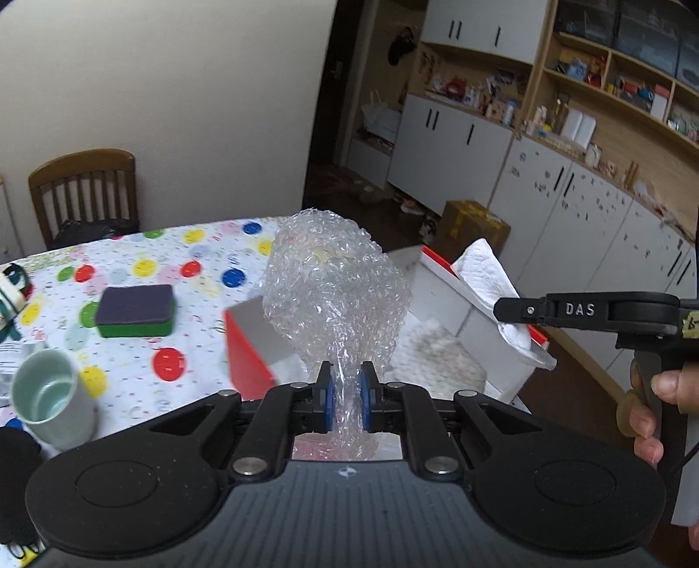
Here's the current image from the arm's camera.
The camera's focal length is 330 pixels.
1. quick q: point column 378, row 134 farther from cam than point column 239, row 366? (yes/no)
Yes
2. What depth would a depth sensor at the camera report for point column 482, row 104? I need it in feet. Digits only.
6.4
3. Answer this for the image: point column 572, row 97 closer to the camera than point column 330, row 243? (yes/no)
No
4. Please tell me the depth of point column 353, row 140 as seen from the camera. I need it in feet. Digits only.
9.2
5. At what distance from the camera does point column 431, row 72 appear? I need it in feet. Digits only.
6.8
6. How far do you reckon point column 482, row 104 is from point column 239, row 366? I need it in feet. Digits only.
8.0
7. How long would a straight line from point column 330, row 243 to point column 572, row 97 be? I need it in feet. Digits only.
7.1
